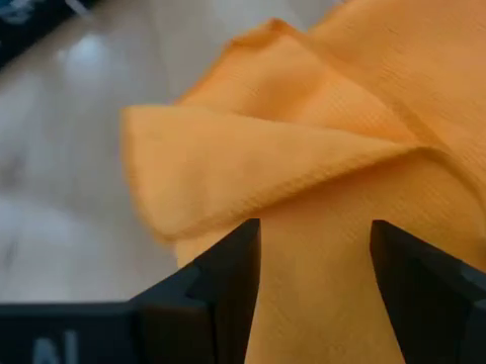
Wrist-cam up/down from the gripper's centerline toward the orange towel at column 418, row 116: up
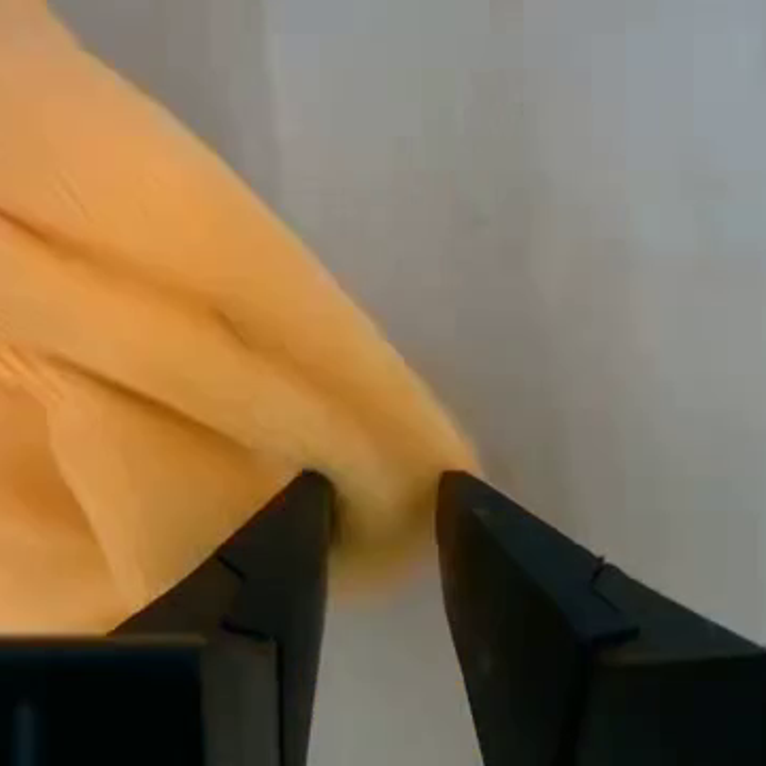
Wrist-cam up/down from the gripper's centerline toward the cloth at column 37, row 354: up
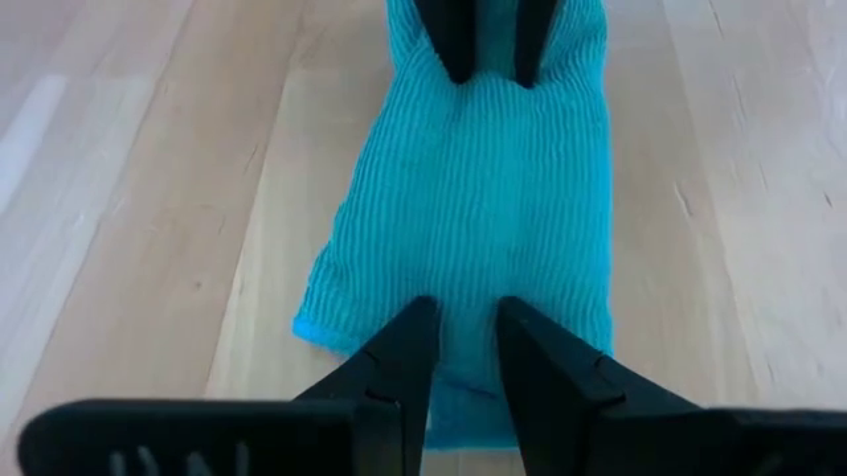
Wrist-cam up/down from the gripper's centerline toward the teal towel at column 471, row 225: up
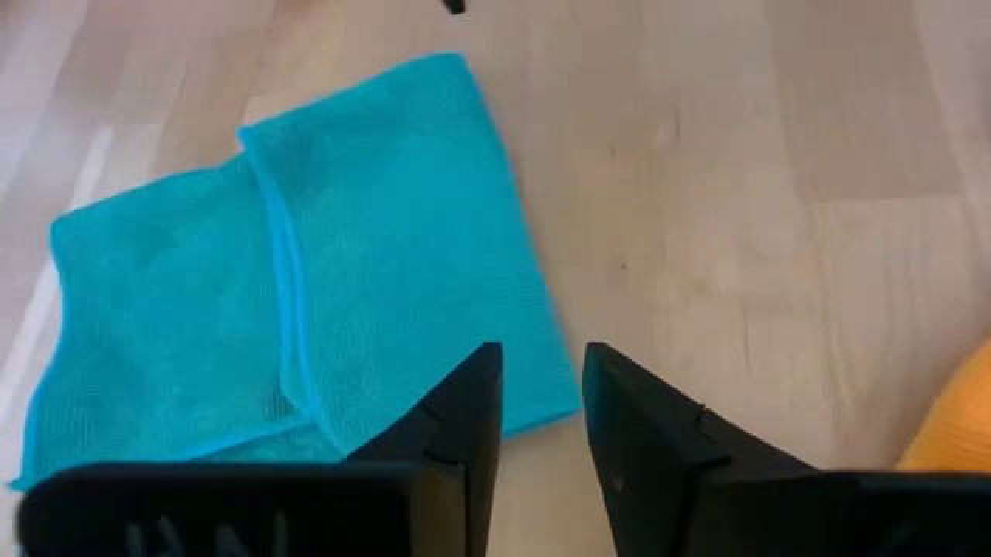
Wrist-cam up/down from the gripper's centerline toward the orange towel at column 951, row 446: down
